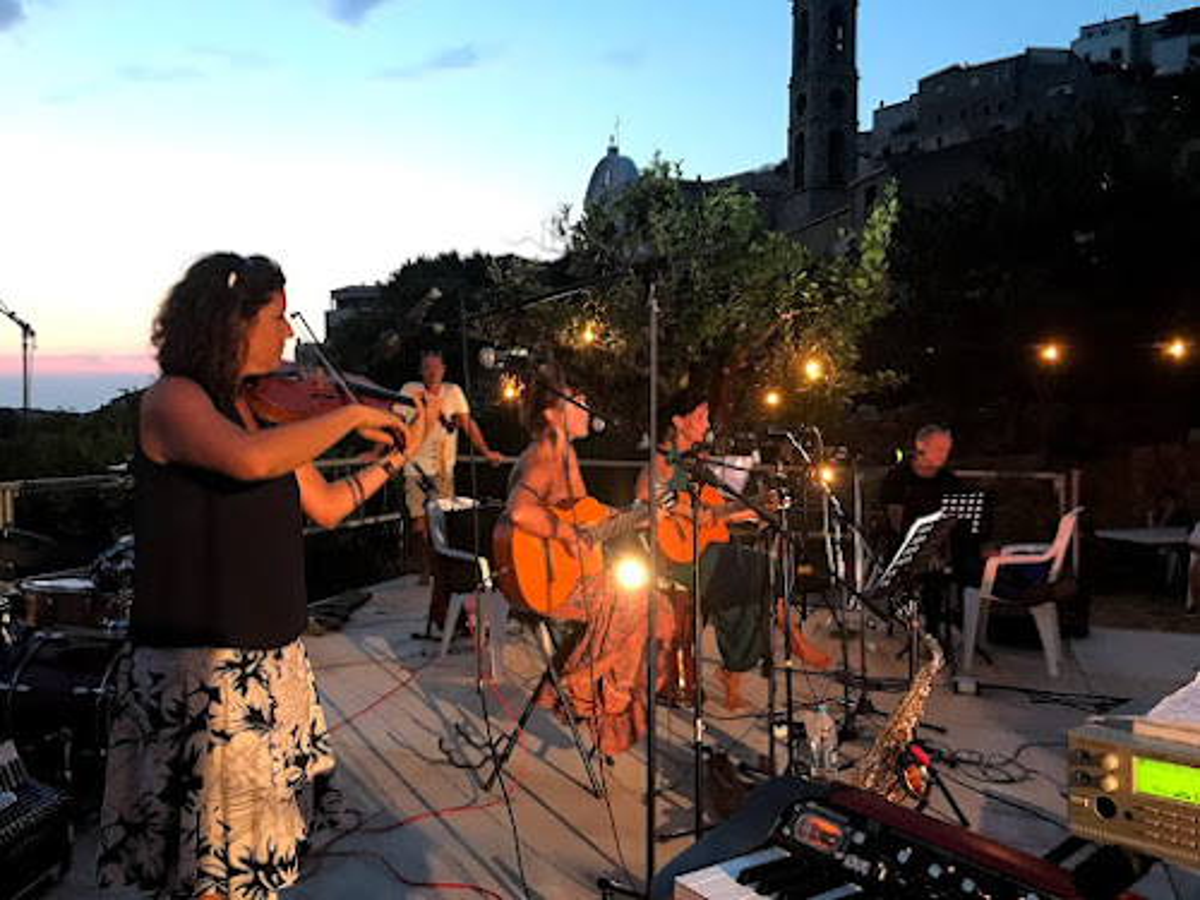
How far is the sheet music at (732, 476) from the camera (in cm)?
580.5
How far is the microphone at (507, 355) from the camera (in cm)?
268.2
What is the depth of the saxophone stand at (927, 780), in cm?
307.0
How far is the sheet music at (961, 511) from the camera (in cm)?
581.6
